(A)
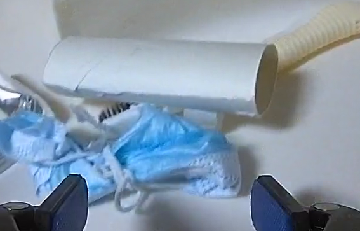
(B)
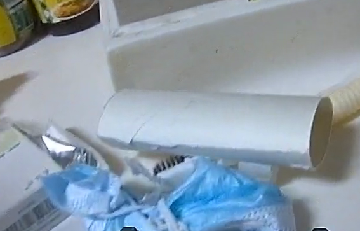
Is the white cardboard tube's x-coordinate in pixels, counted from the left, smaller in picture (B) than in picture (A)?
No
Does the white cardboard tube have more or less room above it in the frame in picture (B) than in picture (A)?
More
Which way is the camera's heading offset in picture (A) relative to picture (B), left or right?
Right
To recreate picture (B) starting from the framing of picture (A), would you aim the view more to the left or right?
Left
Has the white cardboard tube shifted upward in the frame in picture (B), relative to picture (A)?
No
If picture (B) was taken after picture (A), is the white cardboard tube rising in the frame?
No
